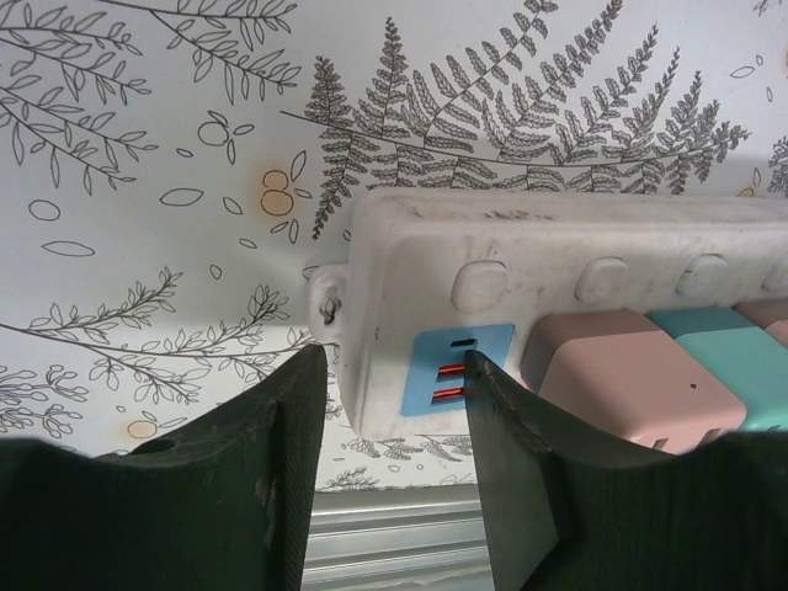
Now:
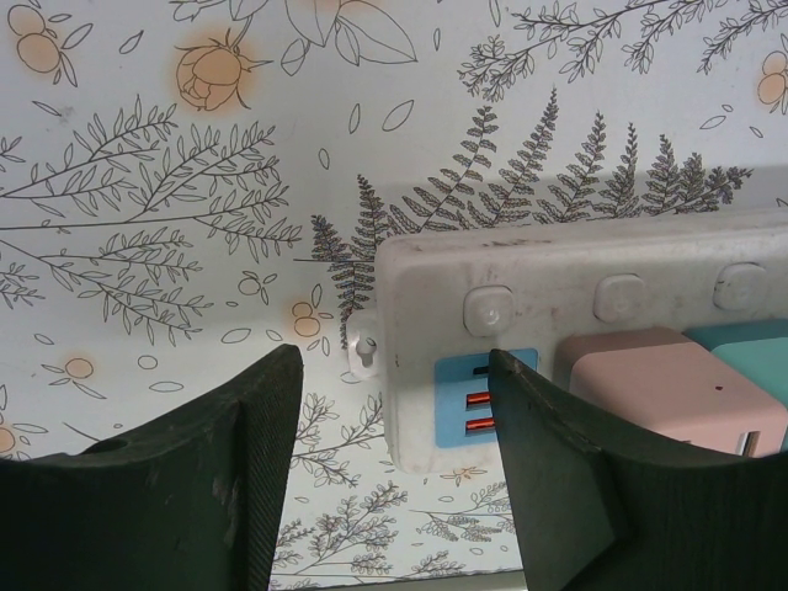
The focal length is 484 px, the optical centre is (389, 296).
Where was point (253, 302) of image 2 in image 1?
[214, 156]
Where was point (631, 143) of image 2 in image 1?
[669, 71]
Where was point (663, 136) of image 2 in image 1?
[698, 72]
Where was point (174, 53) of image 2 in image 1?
out of view
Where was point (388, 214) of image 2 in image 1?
[409, 82]
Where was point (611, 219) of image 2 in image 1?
[624, 151]
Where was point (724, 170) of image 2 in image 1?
[730, 126]
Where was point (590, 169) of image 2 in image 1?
[625, 89]
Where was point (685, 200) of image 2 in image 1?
[689, 148]
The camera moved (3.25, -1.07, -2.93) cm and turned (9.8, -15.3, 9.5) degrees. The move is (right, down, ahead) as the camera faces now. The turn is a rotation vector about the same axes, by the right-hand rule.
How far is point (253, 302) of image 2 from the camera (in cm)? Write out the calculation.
In image 1: (214, 156)
Lens distortion: small
Corrected for the turn = (214, 156) rotated by (-9.8, 15.3, -9.5) degrees = (341, 266)
Parallax in x = 341 - 253 = 88 px
Pixels from centre = 341 - 389 = -48 px
Depth = (focal length × move right - pixels from centre × move ahead) / parallax = (484 × 3.25 - (-48) × (-2.93)) / 88 = (1573 - 140.64) / 88 = 1432.36 / 88 = 16.3 cm
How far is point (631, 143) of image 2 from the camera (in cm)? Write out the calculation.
In image 1: (669, 71)
Lens distortion: small
Corrected for the turn = (669, 71) rotated by (-9.8, 15.3, -9.5) degrees = (800, 73)
Parallax in x = 800 - 631 = 169 px
Pixels from centre = 800 - 389 = 411 px
Depth = (focal length × move right - pixels from centre × move ahead) / parallax = (484 × 3.25 - 411 × (-2.93)) / 169 = (1573 - (-1204.23)) / 169 = 2777.23 / 169 = 16.4 cm
